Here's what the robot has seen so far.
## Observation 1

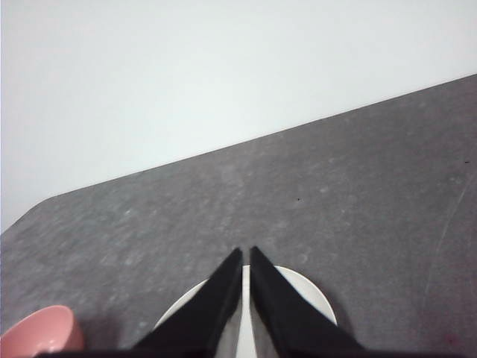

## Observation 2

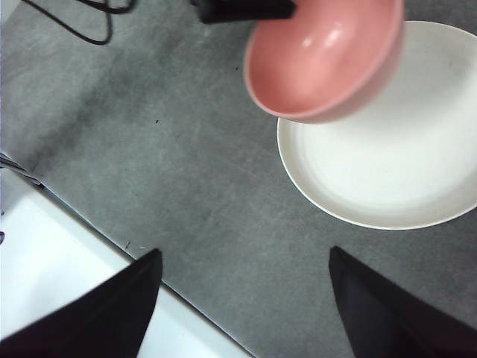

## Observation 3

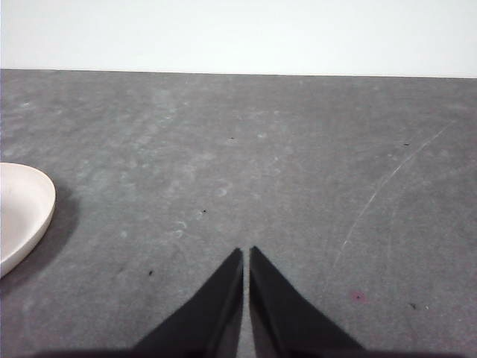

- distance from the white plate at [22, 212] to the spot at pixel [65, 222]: 55 mm
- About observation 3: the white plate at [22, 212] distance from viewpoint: 351 mm
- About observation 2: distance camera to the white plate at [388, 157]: 304 mm
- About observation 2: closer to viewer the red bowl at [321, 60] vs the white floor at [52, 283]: the red bowl
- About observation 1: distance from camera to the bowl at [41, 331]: 414 mm
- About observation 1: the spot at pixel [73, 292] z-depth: 527 mm
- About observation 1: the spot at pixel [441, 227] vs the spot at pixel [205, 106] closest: the spot at pixel [441, 227]
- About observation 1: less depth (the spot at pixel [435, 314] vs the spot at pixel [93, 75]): the spot at pixel [435, 314]
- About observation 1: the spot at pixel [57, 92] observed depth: 783 mm
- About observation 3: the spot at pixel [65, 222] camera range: 338 mm
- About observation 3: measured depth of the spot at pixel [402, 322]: 236 mm
